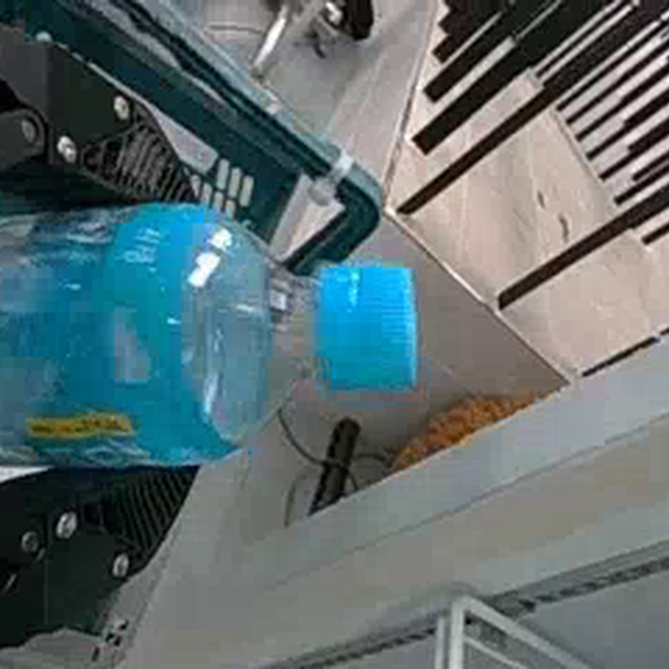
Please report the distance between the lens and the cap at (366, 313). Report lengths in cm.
The camera is 16.2 centimeters from the cap at (366, 313).

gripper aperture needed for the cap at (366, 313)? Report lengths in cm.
About 2.7 centimeters, judging by the image.

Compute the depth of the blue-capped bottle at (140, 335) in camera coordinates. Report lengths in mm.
The camera is 138 millimeters from the blue-capped bottle at (140, 335).

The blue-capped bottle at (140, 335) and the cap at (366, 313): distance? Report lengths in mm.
Straight line: 56 millimeters.

